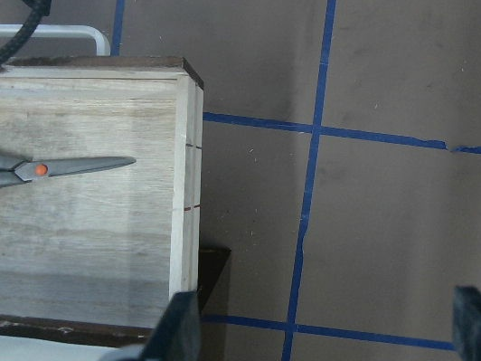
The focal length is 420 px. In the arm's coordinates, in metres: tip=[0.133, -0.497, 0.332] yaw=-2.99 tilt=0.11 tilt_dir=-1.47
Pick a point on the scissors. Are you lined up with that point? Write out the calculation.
Scissors: pixel (16, 171)
Spot straight below the gripper: (302, 196)
Gap right in the picture ≈ -0.258 m
Gap up in the picture ≈ 0.044 m
Picture right, in the arm's axes = (cos(yaw), sin(yaw)) = (cos(-2.99), sin(-2.99)) = (-0.989, -0.151)
Picture up, in the arm's axes = (-sin(yaw), cos(yaw)) = (0.151, -0.989)
Move = gap right · picture right + gap up · picture up = -0.258 · (-0.989, -0.151) + 0.044 · (0.151, -0.989) = (0.262, -0.005) m
Target = tip + move = (0.133, -0.497) + (0.262, -0.005) = (0.395, -0.502) m
Distance to move = √(0.262² + (-0.005)²) = 0.262 m
Lined up (within 0.02 m)? 0.262 ≥ 0.02, so no
